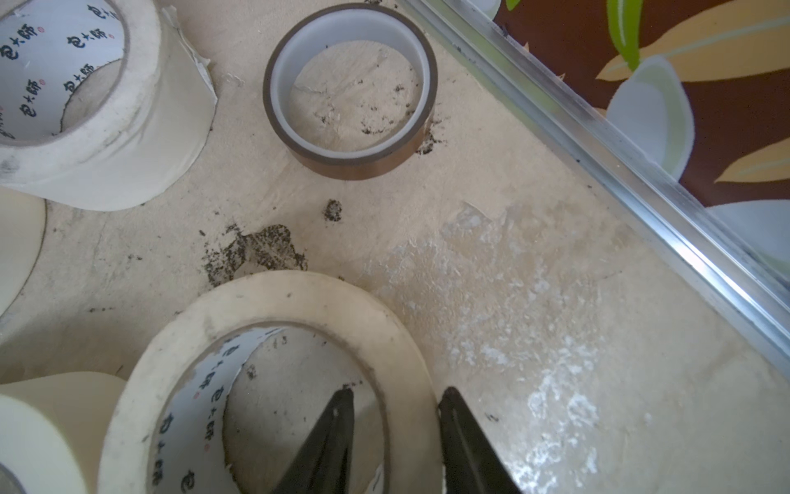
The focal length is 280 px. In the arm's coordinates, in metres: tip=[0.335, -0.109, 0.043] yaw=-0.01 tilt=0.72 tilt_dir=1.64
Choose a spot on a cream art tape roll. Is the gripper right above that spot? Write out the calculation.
Cream art tape roll: at (103, 138)
Spot straight below the gripper: (394, 405)
Error right in the image ~ -0.130 m
Error up in the image ~ 0.098 m
Image right, in the arm's axes = (cos(yaw), sin(yaw)) = (cos(-0.01), sin(-0.01)) = (1.000, -0.010)
Image up, in the arm's axes = (-sin(yaw), cos(yaw)) = (0.010, 1.000)
Move = error right * image right + error up * image up = -0.130 * (1.000, -0.010) + 0.098 * (0.010, 1.000) = (-0.129, 0.099) m
Goal = tip + move = (0.335, -0.109) + (-0.129, 0.099) = (0.206, -0.010) m
Distance to move = sqrt((-0.129)**2 + 0.099**2) = 0.163 m
Lined up (within 0.02 m)? 0.163 >= 0.02, so no
